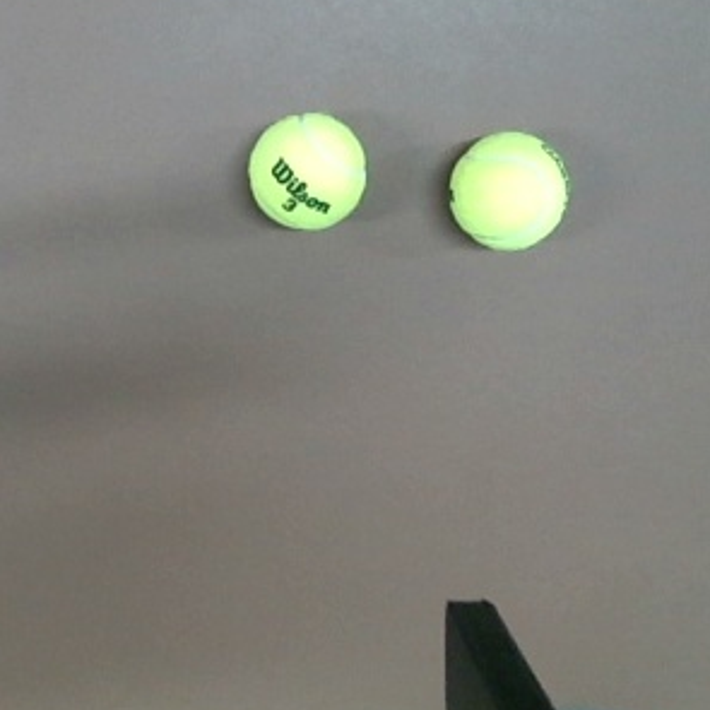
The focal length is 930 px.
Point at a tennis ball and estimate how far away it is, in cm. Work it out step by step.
Position in the image: (306, 157)
Edge pixels: (249, 172), (364, 172)
Apparent span = 364 − 249 = 115 px
Physical span ≈ 6.5 cm
Distance = focal length × physical span / apparent span = 930 × 6.5 / 115 = 52.6 cm
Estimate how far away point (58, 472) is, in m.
0.625
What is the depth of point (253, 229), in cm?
58.3
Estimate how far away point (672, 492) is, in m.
0.611
